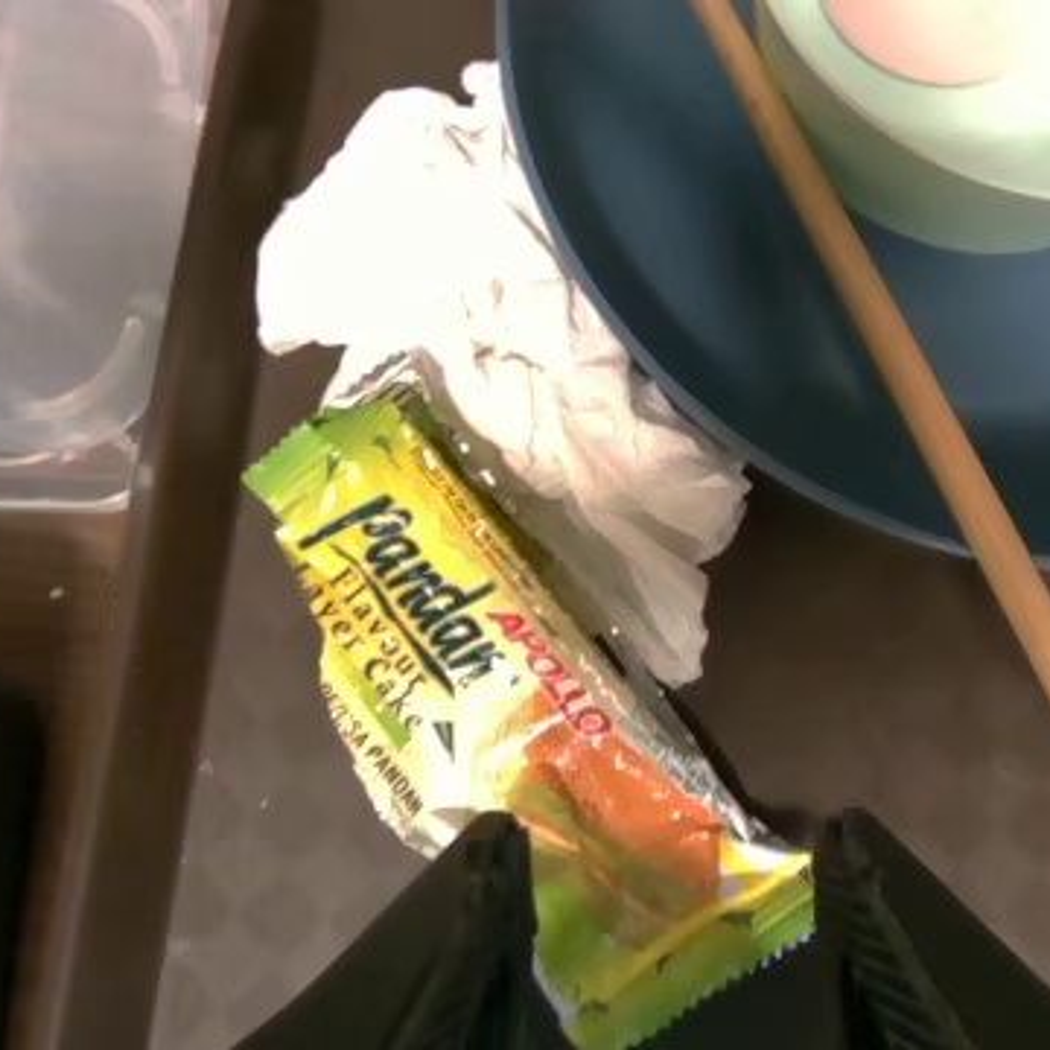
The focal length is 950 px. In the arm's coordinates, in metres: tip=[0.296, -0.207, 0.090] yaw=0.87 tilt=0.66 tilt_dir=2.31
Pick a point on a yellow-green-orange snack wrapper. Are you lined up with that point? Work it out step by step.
Yellow-green-orange snack wrapper: pixel (491, 716)
Going straight down, the gripper lands at: (608, 790)
Gap right in the picture ≈ -0.024 m
Gap up in the picture ≈ 0.014 m
Picture right, in the arm's axes = (cos(yaw), sin(yaw)) = (cos(0.87), sin(0.87)) = (0.645, 0.764)
Picture up, in the arm's axes = (-sin(yaw), cos(yaw)) = (-0.764, 0.645)
Move = gap right · picture right + gap up · picture up = -0.024 · (0.645, 0.764) + 0.014 · (-0.764, 0.645) = (-0.026, -0.009) m
New position = tip + move = (0.296, -0.207) + (-0.026, -0.009) = (0.270, -0.216) m
Length of the move = √((-0.026)² + (-0.009)²) = 0.028 m
Lined up (within 0.02 m)? 0.028 ≥ 0.02, so no
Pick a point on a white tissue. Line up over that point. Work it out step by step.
White tissue: pixel (406, 252)
Going straight down, the gripper lands at: (608, 790)
Gap right in the picture ≈ -0.042 m
Gap up in the picture ≈ 0.102 m
Picture right, in the arm's axes = (cos(yaw), sin(yaw)) = (cos(0.87), sin(0.87)) = (0.645, 0.764)
Picture up, in the arm's axes = (-sin(yaw), cos(yaw)) = (-0.764, 0.645)
Move = gap right · picture right + gap up · picture up = -0.042 · (0.645, 0.764) + 0.102 · (-0.764, 0.645) = (-0.105, 0.034) m
New position = tip + move = (0.296, -0.207) + (-0.105, 0.034) = (0.191, -0.173) m
Length of the move = √((-0.105)² + 0.034²) = 0.110 m
Already lined up (within 0.02 m)? 0.110 ≥ 0.02, so no
